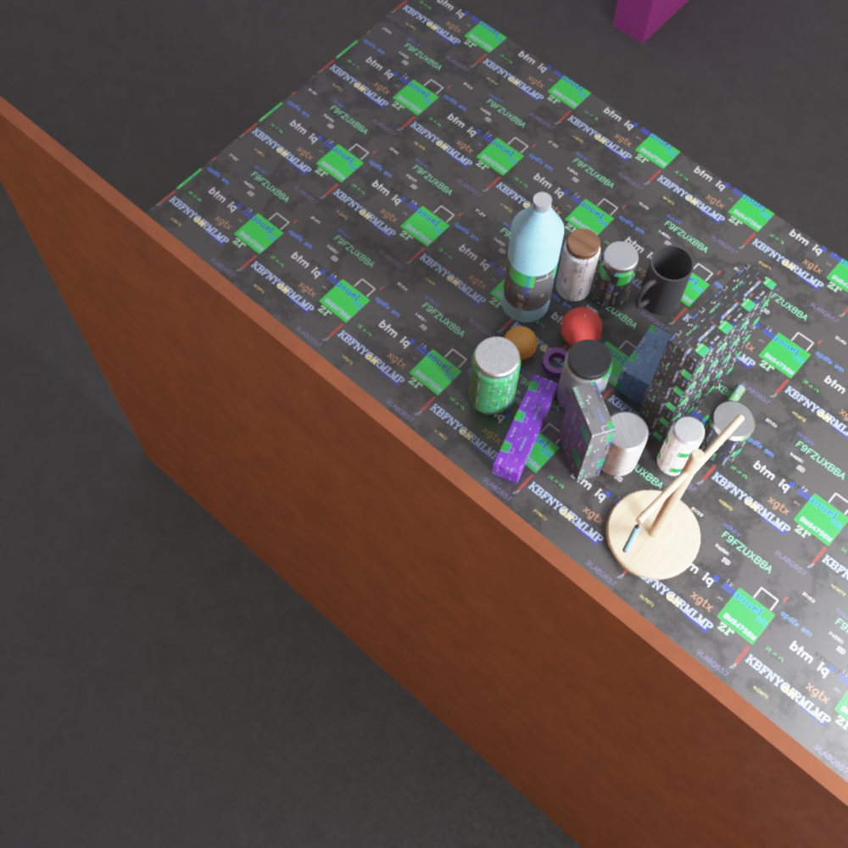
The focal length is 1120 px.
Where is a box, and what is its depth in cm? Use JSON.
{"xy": [586, 431], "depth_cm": 178.9}
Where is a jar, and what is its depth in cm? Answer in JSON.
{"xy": [616, 274], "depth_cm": 198.6}
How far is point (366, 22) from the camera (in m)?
3.460
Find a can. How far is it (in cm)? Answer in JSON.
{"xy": [625, 443], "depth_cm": 184.4}
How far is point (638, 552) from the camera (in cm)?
186.5
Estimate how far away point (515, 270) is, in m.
1.940
